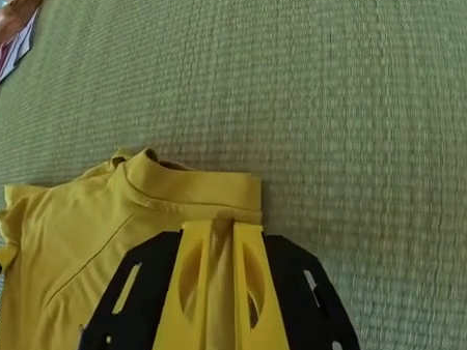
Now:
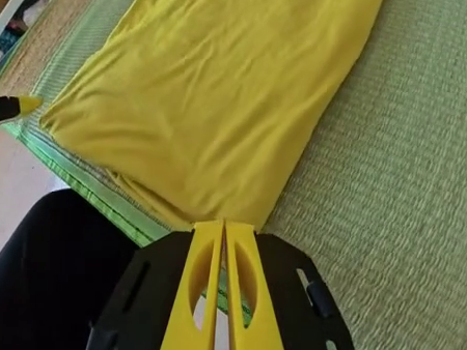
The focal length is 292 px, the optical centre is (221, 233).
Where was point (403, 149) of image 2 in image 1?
out of view
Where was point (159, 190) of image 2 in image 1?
out of view
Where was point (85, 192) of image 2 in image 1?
out of view
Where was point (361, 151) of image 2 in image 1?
out of view
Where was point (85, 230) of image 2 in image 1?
out of view
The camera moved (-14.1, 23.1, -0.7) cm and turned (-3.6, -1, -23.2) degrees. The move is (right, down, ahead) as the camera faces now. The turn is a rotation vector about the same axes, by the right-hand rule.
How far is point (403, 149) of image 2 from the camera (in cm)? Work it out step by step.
Match in image 1: out of view, so can't triangulate
Depth by eye ≈ 20.7 cm
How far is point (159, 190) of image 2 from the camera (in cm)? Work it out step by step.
Match in image 1: out of view, so can't triangulate
Depth by eye ≈ 27.3 cm
